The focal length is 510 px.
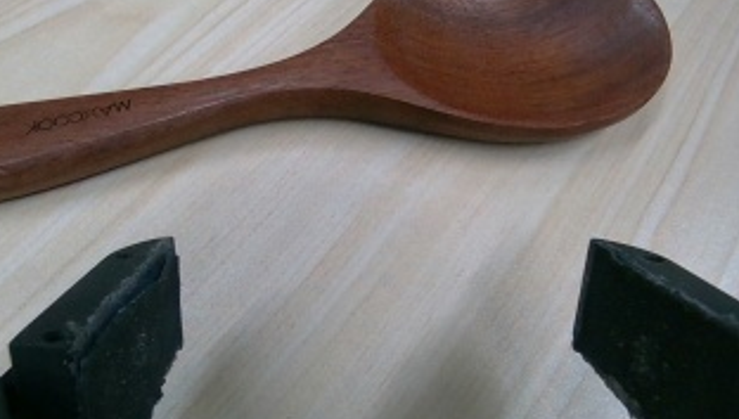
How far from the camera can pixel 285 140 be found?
0.468 ft

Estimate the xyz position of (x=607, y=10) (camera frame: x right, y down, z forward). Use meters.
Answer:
(0.073, -0.061, 0.165)

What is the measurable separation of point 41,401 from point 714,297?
0.291ft

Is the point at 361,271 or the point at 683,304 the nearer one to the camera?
the point at 683,304

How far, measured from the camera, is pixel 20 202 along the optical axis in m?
0.123

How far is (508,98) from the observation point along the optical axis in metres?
0.147

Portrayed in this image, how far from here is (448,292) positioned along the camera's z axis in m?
0.128

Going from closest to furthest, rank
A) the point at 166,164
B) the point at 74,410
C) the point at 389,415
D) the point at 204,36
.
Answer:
1. the point at 74,410
2. the point at 389,415
3. the point at 166,164
4. the point at 204,36

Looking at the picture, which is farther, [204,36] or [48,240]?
[204,36]

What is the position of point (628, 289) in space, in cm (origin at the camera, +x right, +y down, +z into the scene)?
(4.1, 1.3, 8.3)

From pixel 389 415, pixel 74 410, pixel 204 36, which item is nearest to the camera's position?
pixel 74 410

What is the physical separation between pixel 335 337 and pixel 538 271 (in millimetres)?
55

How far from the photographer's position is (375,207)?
5.39 inches

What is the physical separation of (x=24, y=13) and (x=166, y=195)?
83mm

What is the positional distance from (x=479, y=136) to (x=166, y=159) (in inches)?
3.35

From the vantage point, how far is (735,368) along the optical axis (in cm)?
6.5

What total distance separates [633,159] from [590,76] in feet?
0.090

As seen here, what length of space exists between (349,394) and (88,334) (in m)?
0.066

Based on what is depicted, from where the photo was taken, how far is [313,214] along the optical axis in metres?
0.133

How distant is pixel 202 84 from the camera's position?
0.132 metres

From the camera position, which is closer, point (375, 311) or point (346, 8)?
point (375, 311)

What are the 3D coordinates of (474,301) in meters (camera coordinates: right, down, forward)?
(0.026, 0.023, 0.128)

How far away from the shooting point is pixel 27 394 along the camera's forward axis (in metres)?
0.057
